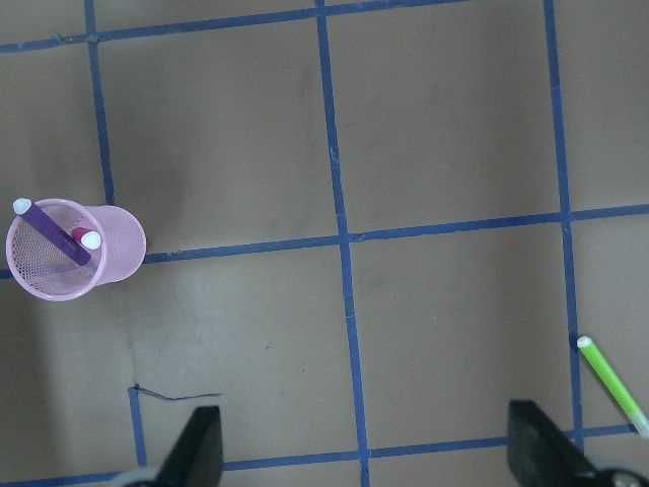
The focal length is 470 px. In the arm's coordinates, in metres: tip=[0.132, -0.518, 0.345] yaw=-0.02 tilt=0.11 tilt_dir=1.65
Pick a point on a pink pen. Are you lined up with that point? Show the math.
Pink pen: pixel (86, 237)
Going straight down, the gripper lands at: (343, 297)
Error right in the picture ≈ -0.210 m
Error up in the picture ≈ 0.068 m
Picture right, in the arm's axes = (cos(yaw), sin(yaw)) = (cos(-0.02), sin(-0.02)) = (1.000, -0.020)
Picture up, in the arm's axes = (-sin(yaw), cos(yaw)) = (0.020, 1.000)
Move = error right * picture right + error up * picture up = -0.210 * (1.000, -0.020) + 0.068 * (0.020, 1.000) = (-0.209, 0.072) m
New position = tip + move = (0.132, -0.518) + (-0.209, 0.072) = (-0.077, -0.446) m
Length of the move = sqrt((-0.209)^2 + 0.072^2) = 0.221 m
Lined up (within 0.02 m)? 0.221 >= 0.02, so no
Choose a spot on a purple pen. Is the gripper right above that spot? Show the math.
Purple pen: pixel (25, 208)
Going straight down, the gripper lands at: (343, 297)
Error right in the picture ≈ -0.251 m
Error up in the picture ≈ 0.092 m
Picture right, in the arm's axes = (cos(yaw), sin(yaw)) = (cos(-0.02), sin(-0.02)) = (1.000, -0.020)
Picture up, in the arm's axes = (-sin(yaw), cos(yaw)) = (0.020, 1.000)
Move = error right * picture right + error up * picture up = -0.251 * (1.000, -0.020) + 0.092 * (0.020, 1.000) = (-0.249, 0.097) m
New position = tip + move = (0.132, -0.518) + (-0.249, 0.097) = (-0.117, -0.421) m
Length of the move = sqrt((-0.249)^2 + 0.097^2) = 0.267 m
Lined up (within 0.02 m)? 0.267 >= 0.02, so no
